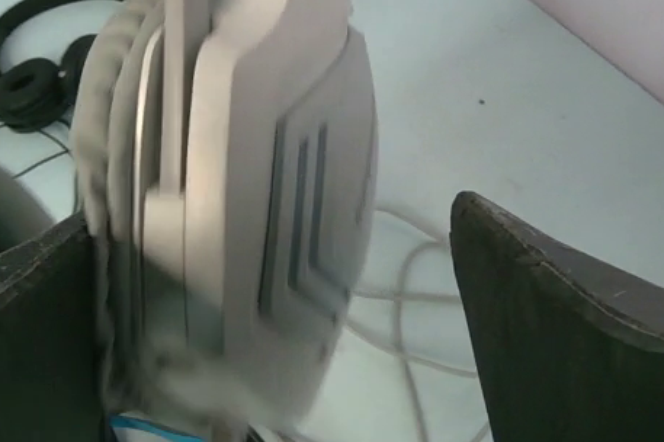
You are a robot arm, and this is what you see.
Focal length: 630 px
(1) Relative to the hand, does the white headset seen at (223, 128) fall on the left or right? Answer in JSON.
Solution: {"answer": "left"}
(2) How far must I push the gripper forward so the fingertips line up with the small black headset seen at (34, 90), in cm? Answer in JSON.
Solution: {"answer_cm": 28.4}
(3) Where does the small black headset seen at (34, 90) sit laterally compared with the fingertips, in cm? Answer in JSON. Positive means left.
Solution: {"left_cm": 22.2}
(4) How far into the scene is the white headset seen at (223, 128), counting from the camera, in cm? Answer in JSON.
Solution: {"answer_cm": 11.3}
